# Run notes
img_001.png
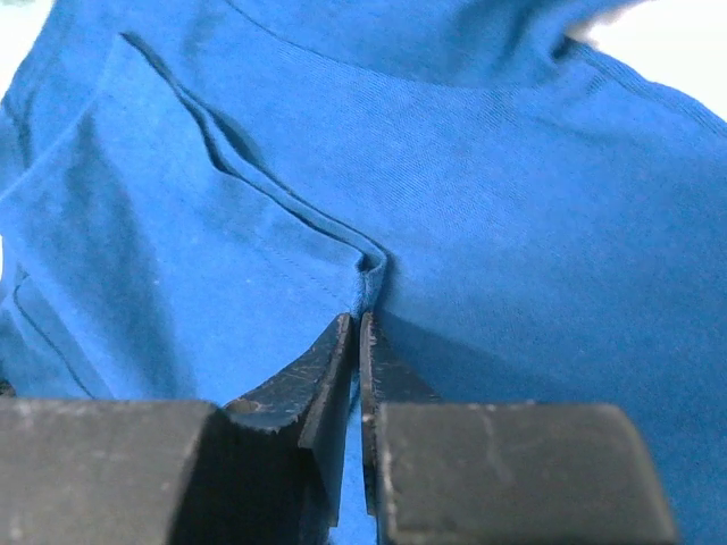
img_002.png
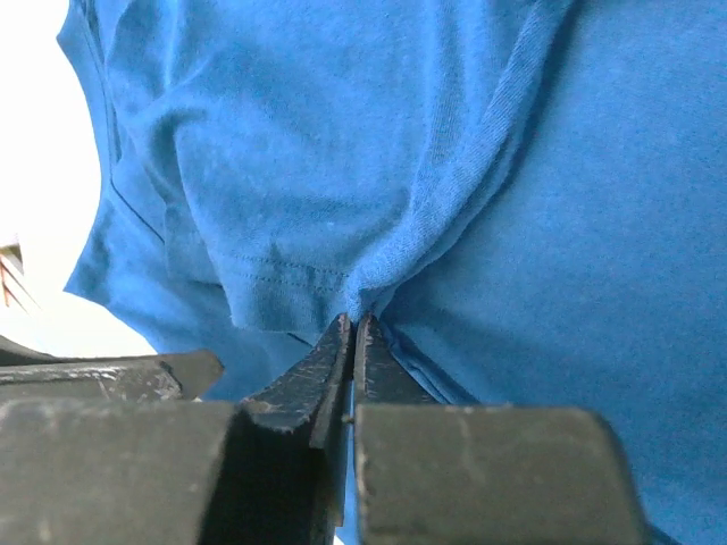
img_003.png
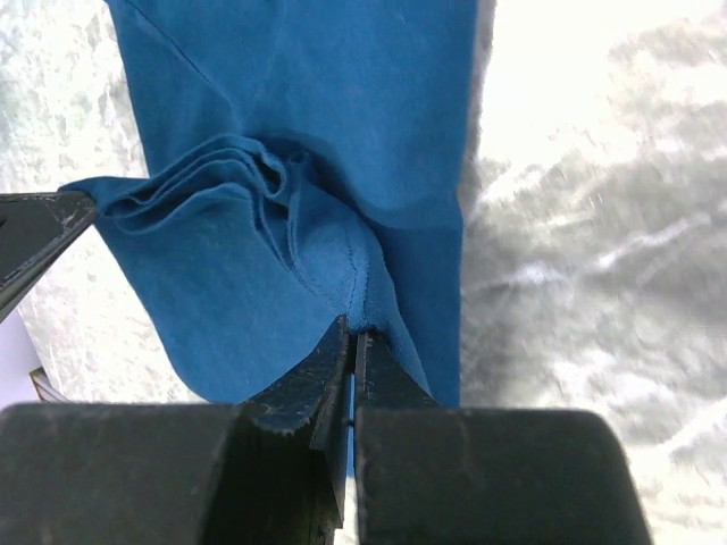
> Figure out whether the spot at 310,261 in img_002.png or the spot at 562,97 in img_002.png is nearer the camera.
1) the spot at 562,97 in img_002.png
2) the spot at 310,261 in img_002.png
1)
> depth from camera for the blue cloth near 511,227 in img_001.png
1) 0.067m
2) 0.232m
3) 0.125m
3)
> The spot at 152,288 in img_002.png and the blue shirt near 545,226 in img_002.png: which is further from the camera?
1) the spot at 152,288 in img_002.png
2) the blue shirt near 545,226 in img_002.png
1)
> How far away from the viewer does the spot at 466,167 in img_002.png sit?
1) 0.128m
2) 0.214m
1)
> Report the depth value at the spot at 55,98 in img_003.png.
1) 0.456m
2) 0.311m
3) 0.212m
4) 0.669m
2)
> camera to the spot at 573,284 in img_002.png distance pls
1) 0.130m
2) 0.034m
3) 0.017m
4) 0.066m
1)
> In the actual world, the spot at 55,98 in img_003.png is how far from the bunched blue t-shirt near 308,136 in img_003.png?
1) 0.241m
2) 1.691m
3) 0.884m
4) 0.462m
1)
